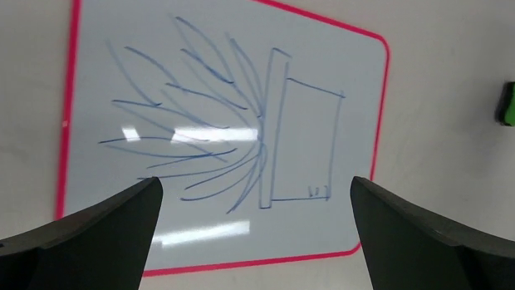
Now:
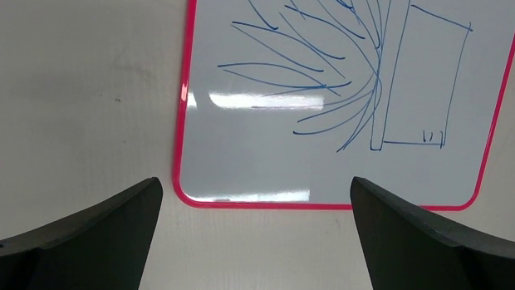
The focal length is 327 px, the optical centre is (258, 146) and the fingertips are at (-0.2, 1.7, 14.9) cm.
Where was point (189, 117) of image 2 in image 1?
[70, 192]
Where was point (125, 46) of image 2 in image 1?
out of view
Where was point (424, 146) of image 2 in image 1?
[311, 200]
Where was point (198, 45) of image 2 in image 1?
[77, 123]
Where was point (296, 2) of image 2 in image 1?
[178, 80]
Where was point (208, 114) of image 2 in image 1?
[89, 188]
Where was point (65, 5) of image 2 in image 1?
out of view
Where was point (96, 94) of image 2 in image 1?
out of view
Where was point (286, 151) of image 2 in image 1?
[175, 217]
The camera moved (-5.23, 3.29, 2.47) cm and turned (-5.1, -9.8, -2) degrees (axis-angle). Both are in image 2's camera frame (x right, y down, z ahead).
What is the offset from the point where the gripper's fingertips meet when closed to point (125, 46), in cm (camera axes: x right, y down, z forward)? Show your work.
In image 1: out of view, so can't triangulate
Depth by eye ≈ 24.5 cm
Right of the camera = (x − centre x) × depth ÷ focal length = (125 − 258) × 24.5 ÷ 327 = -10.0 cm
Down from the camera = (y − centre y) × depth ÷ focal length = (46 − 146) × 24.5 ÷ 327 = -7.5 cm
Offset = (right, down, depth) − fingertips = (-10.0, -7.5, 24.5) − (-0.2, 1.7, 14.9) = (-9.8, -9.2, 9.6) cm
Between the fingers? no
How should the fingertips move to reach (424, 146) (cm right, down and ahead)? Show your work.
In image 1: (311, 200)
Lens distortion: small
With the camera's turn undone = (311, 200) rotated by (5.1, 9.8, 2) degrees = (368, 175)
Shift in x = 368 − 424 = -56 px
Pixels from centre = 368 − 258 = 110 px
Depth = (focal length × move right − pixels from centre × move ahead) ÷ shift = (327 × (-5.23) − 110 × 2.47) ÷ (-56) = (-1710.21 − 271.7) ÷ (-56) = -1981.91 ÷ (-56) = 35.4 cm
Right of the camera ≈ 18.2 cm
Down from the camera ≈ 0.0 cm
Offset = (right, down, depth) − fingertips = (18.2, 0.0, 35.4) − (-0.2, 1.7, 14.9) = (18.4, -1.7, 20.5) cm
Between the fingers? no
